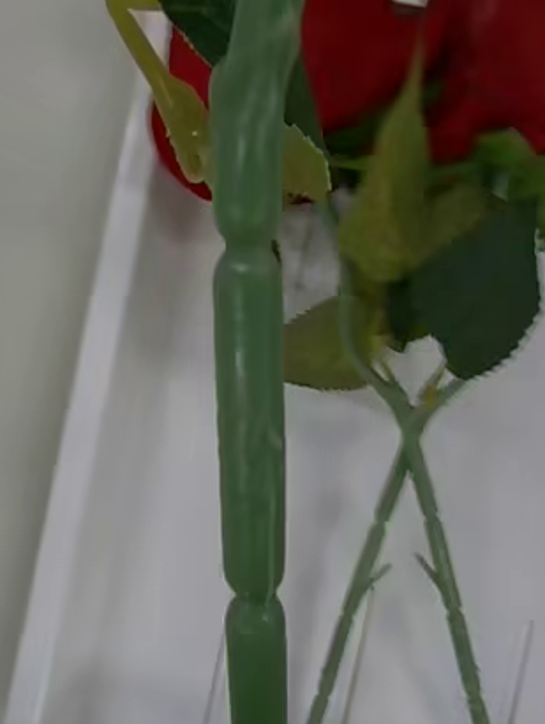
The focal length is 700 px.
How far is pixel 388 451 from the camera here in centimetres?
26.2

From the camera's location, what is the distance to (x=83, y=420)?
0.270 meters

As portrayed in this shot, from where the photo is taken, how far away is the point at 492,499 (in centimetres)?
25.9

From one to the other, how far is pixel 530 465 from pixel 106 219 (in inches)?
7.39

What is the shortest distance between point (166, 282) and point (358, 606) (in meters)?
0.145

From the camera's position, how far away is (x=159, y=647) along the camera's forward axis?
259 mm

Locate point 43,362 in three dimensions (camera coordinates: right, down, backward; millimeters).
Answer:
(-91, 0, -273)

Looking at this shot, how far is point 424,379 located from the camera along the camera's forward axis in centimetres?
26.5

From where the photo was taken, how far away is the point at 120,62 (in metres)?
0.281

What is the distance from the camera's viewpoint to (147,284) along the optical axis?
27.4 centimetres

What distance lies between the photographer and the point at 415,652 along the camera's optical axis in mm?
255

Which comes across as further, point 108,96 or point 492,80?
point 108,96

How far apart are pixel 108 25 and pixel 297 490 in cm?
19.8

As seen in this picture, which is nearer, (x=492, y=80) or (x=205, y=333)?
(x=492, y=80)

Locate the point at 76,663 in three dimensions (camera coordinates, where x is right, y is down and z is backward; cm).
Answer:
(-7.7, 11.9, -26.2)

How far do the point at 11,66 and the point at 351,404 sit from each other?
192 mm

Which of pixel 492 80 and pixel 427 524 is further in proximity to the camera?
pixel 427 524

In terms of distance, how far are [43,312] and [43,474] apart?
0.065 meters

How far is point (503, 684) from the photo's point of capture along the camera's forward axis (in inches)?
9.97

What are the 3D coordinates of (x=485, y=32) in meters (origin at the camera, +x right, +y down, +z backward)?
(0.058, -0.090, -0.198)
